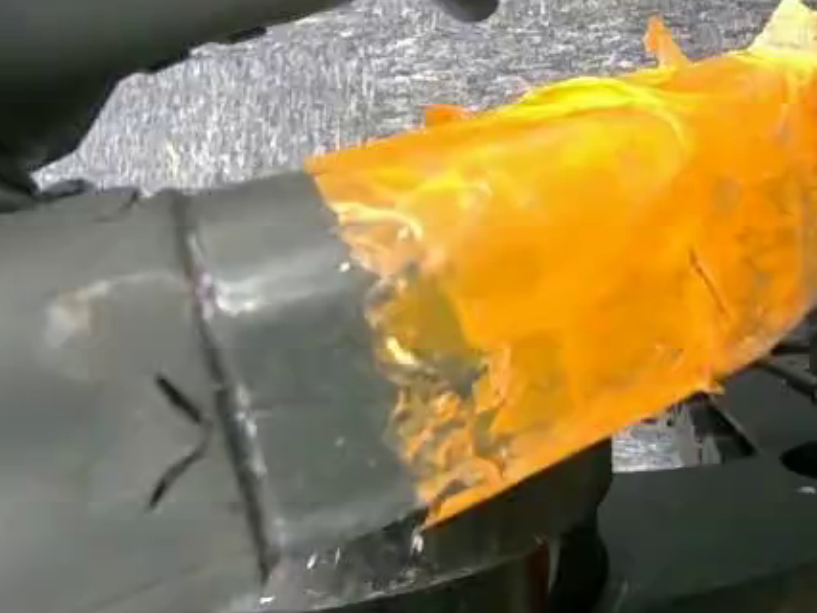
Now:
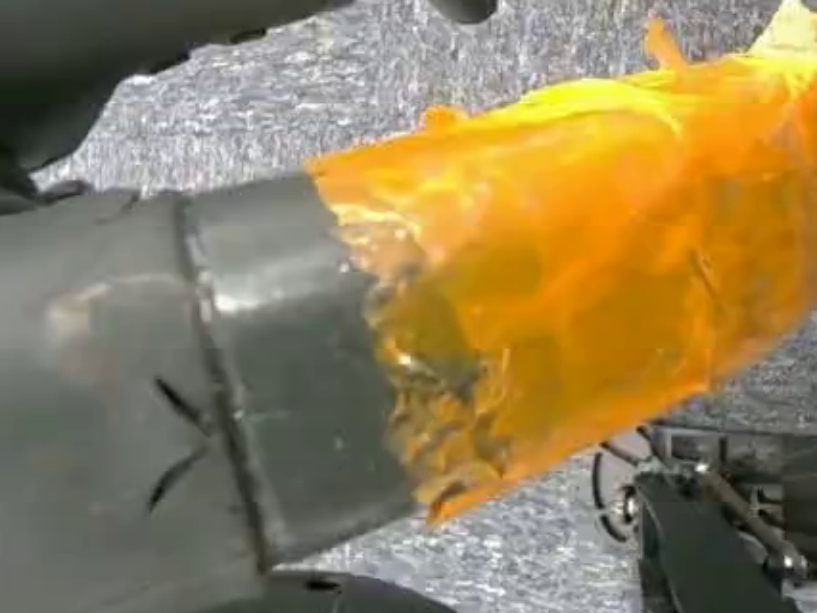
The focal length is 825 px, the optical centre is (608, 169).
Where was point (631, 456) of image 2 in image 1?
hidden
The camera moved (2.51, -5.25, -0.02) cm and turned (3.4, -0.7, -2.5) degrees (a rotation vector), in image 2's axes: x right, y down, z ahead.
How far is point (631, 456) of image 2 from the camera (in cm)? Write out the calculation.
Same point in image 1: hidden, so can't triangulate
Depth by eye ≈ 70.2 cm
